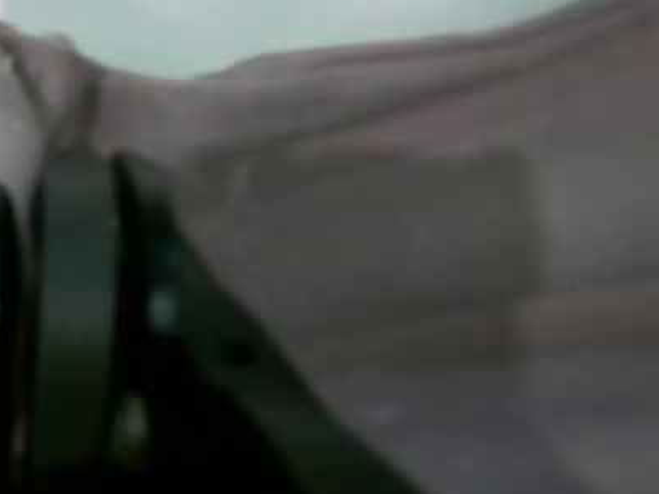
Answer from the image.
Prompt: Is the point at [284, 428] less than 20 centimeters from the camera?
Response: yes

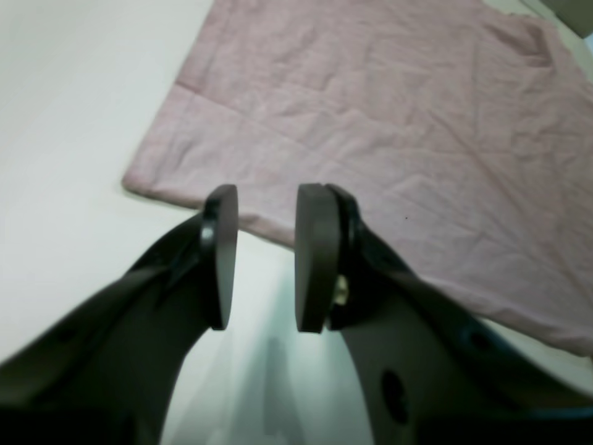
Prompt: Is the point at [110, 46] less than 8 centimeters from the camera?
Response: no

